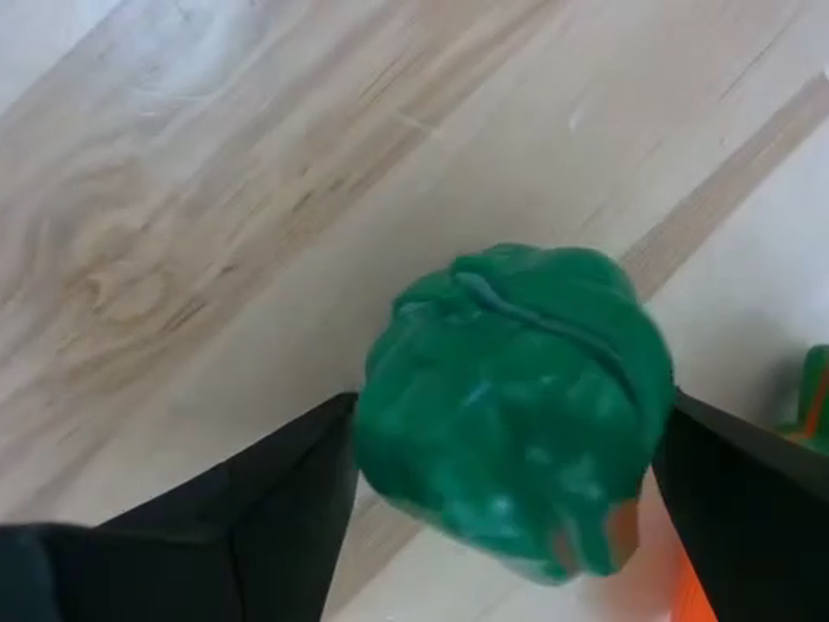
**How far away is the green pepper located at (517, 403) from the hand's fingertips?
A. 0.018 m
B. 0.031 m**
B

